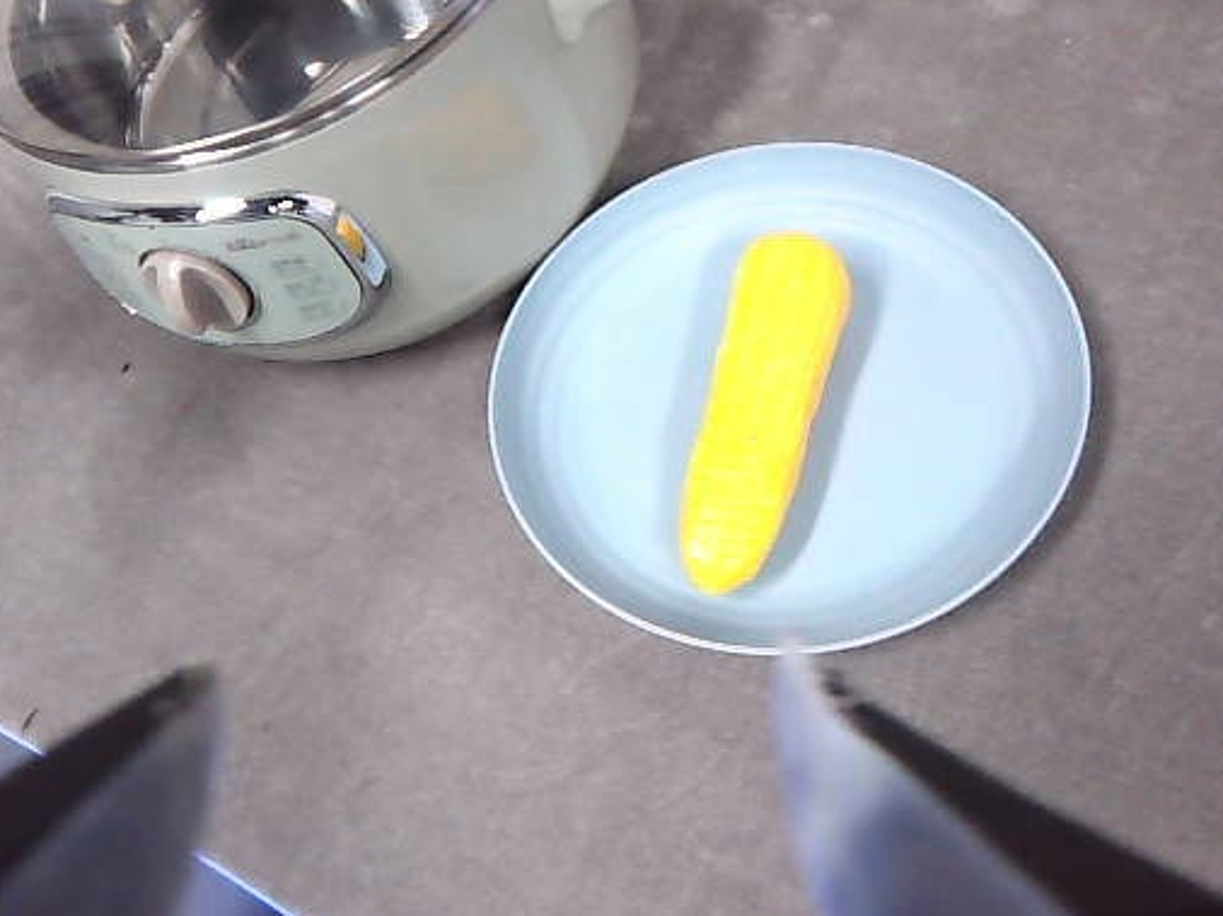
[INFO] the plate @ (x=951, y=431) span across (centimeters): 20
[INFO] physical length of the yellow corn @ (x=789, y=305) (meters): 0.13
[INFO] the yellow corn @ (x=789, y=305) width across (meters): 0.03
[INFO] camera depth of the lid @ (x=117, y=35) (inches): 18
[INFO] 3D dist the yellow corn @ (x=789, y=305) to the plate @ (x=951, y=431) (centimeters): 7
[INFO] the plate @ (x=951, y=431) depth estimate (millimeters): 372
